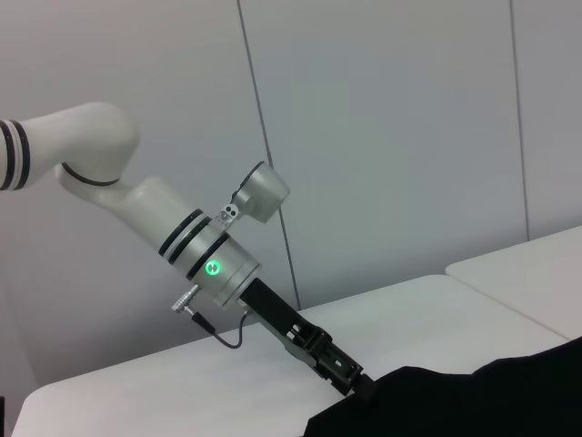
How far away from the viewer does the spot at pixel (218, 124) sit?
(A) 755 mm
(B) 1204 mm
A

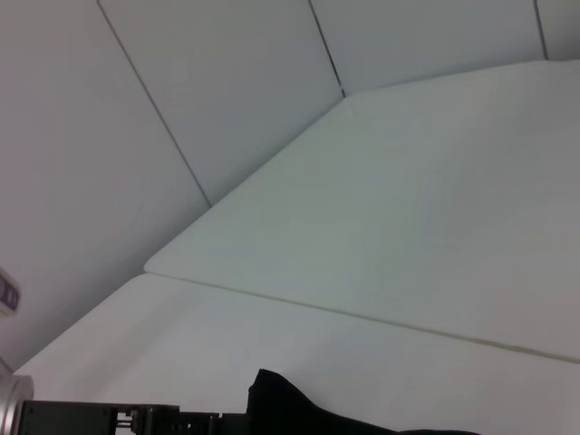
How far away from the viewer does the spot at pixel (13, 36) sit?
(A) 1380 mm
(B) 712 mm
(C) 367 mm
B

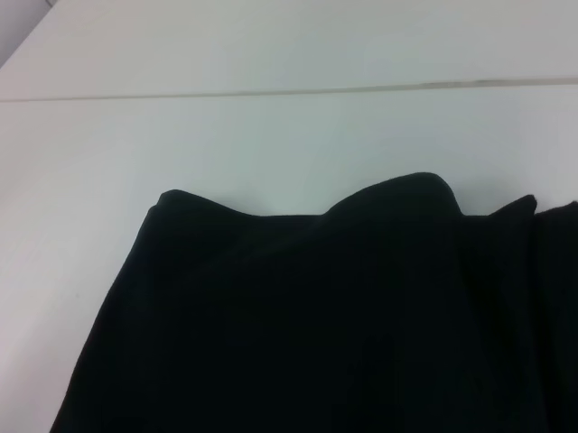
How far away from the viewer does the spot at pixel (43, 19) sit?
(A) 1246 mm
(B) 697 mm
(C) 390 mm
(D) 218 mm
B

